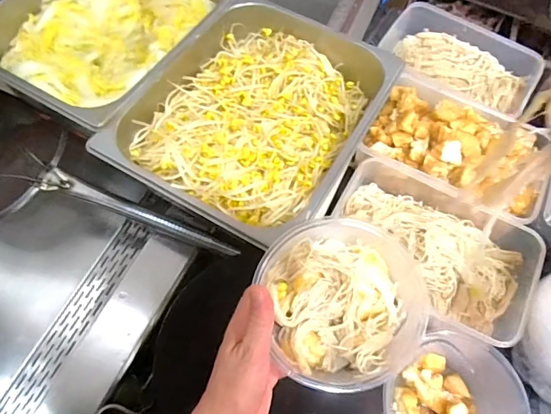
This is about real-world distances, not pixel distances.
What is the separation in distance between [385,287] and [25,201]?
45.5 cm

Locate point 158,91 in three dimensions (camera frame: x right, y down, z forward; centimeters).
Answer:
(-14.5, -14.3, 53.8)

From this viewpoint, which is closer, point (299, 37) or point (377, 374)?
point (377, 374)

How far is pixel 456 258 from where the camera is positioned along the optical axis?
528mm

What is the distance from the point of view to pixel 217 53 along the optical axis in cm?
59.4

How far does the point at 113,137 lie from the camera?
0.497 metres

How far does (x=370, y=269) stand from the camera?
386mm

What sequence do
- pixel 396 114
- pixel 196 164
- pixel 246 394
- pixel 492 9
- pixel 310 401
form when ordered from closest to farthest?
pixel 246 394 < pixel 310 401 < pixel 196 164 < pixel 396 114 < pixel 492 9

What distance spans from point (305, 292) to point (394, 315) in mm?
81

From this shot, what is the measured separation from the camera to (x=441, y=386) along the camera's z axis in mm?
486

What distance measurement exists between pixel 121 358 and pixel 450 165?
1.514ft

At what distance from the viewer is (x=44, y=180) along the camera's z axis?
54.8 centimetres

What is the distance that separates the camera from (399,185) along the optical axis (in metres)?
0.572

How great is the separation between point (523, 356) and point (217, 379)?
1.223ft

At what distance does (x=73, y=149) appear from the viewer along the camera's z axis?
57.4 cm

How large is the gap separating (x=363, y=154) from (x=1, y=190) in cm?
47.1

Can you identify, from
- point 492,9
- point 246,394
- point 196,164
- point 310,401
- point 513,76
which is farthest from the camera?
point 492,9

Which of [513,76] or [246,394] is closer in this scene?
[246,394]

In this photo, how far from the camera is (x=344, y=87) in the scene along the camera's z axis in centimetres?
60.5

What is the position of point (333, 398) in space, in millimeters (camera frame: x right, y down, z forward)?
(60, 198, 448)

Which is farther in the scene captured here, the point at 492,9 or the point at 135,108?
the point at 492,9

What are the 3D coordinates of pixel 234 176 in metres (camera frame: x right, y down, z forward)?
(-0.046, -0.035, 0.494)

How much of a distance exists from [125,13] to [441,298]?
0.606 m
